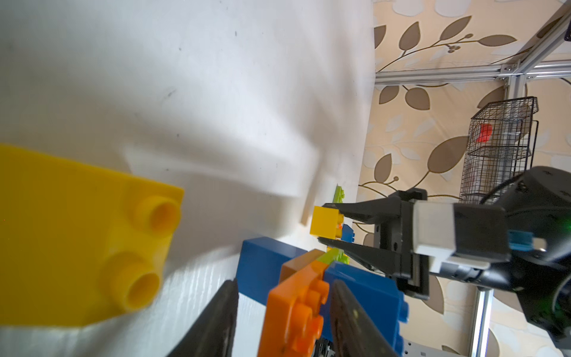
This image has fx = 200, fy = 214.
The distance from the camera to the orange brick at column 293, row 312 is 7.2 cm.
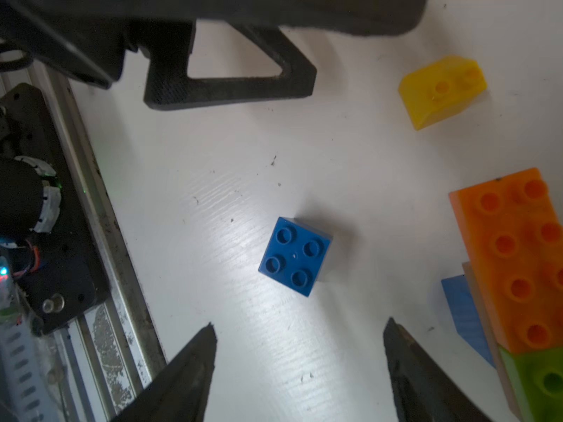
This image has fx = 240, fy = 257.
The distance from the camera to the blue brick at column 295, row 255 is 12.6 cm.
